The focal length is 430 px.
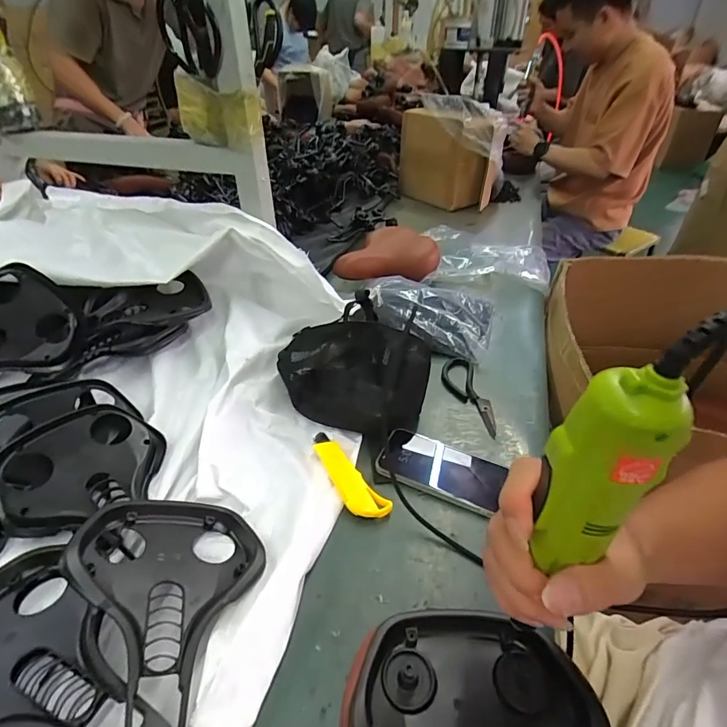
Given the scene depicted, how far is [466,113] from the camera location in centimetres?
116.0

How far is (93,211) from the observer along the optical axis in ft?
2.624

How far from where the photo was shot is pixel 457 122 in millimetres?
1195

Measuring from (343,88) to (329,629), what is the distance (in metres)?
2.753

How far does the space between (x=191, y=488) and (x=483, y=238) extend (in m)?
0.935

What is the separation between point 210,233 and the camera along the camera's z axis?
2.466 feet

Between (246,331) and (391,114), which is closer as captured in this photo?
(246,331)

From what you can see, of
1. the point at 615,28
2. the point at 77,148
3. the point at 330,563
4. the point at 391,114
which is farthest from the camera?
the point at 391,114

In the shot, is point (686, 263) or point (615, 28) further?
point (615, 28)

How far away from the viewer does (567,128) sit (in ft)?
4.967

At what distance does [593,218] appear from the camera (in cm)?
150.4

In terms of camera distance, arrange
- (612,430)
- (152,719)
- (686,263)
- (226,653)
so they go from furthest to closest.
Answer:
(686,263) → (226,653) → (152,719) → (612,430)

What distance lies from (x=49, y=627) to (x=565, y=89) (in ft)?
7.736

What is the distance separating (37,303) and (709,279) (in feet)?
4.244

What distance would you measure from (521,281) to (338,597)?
0.739 metres

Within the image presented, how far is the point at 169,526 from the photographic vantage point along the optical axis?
18.43 inches

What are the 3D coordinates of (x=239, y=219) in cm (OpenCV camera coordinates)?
(-20.9, -24.3, 72.1)

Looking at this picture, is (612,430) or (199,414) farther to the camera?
(199,414)

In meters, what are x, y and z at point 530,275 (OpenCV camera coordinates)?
(0.366, -0.194, 0.941)

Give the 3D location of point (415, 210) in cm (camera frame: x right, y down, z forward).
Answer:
(16.2, -47.9, 133.7)

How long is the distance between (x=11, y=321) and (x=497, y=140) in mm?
1203

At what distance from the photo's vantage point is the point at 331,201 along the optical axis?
1.205 metres

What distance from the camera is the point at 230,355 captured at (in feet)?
2.112
